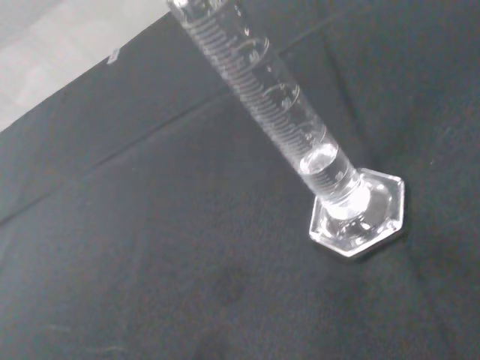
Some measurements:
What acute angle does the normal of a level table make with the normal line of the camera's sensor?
54 degrees.
